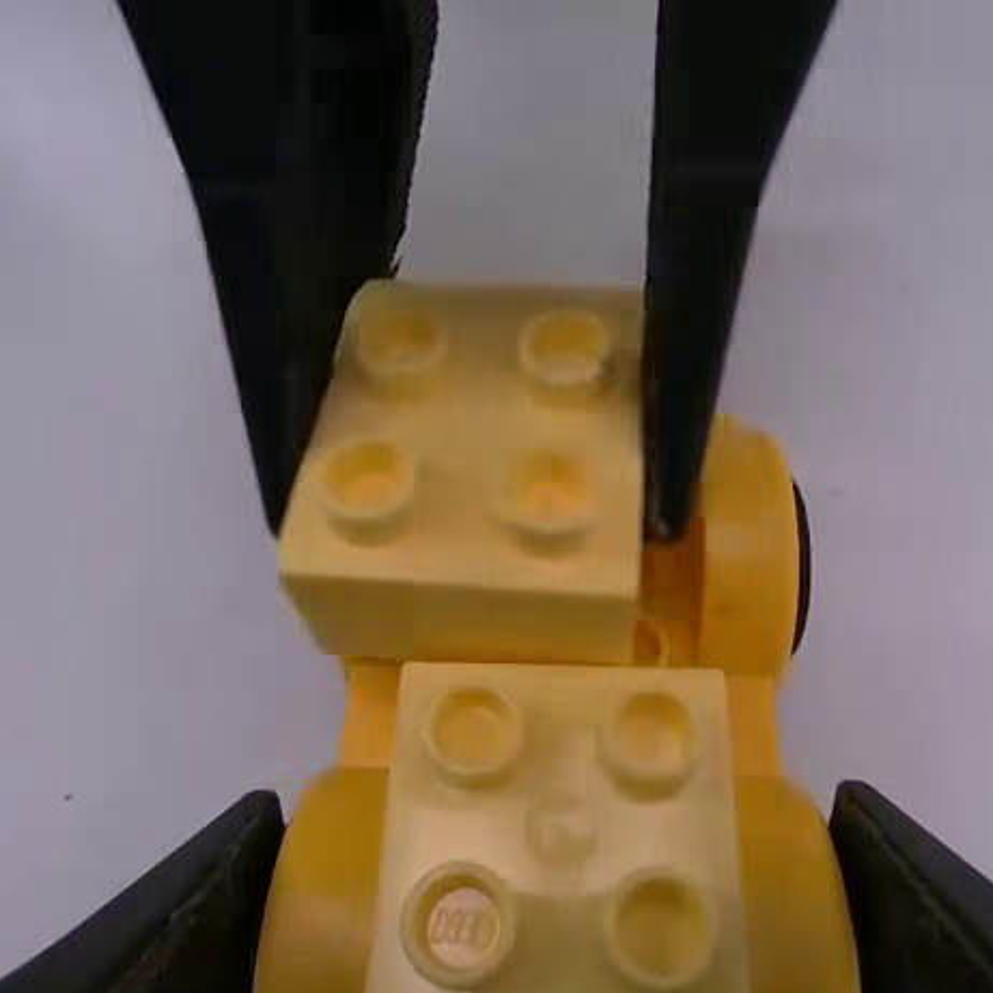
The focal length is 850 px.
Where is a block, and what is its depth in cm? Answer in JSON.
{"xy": [462, 526], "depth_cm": 7.8}
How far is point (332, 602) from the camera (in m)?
0.08
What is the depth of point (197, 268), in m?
0.16
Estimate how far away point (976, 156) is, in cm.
18.0
